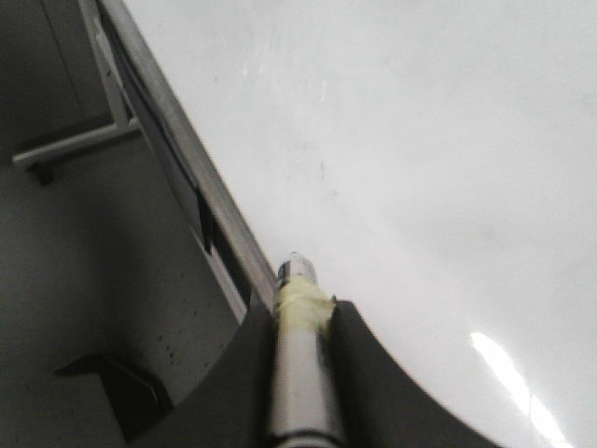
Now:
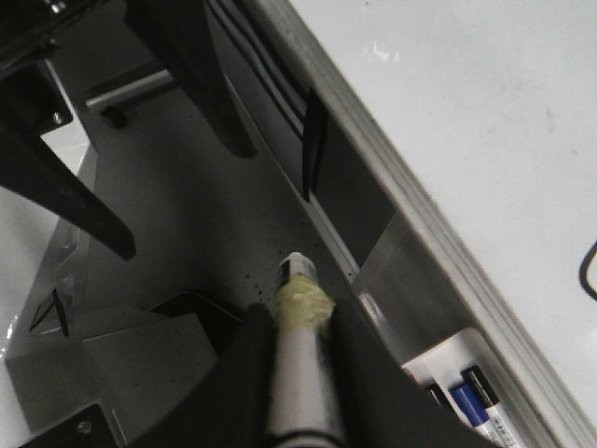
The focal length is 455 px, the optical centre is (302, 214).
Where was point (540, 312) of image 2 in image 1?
hidden
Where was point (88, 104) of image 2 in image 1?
[14, 159]
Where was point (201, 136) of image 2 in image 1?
[127, 197]
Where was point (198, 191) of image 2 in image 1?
[117, 249]
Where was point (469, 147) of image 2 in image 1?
[275, 188]
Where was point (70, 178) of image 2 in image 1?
moved
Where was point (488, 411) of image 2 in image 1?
hidden
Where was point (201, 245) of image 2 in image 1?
[114, 302]
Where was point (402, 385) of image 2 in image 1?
on the gripper
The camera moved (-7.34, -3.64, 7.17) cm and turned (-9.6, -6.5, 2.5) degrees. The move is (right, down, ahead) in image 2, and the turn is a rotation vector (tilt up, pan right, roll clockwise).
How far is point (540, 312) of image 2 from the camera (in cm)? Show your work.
In image 1: hidden, so can't triangulate
Estimated depth ≈ 23.1 cm
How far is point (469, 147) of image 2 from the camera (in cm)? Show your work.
In image 1: (275, 188)
Lens distortion: small
Corrected for the turn = (275, 188) rotated by (9.6, 6.5, -2.5) degrees = (324, 110)
Shift in x = 324 - 469 = -145 px
Pixels from centre = 324 - 302 = 22 px
Depth = (focal length · move right - pixels from centre · move ahead) / shift = (455 · (-7.34) - 22 · 7.17) / (-145) = (-3339.7 - 157.74) / (-145) = -3497.44 / (-145) = 24.1 cm
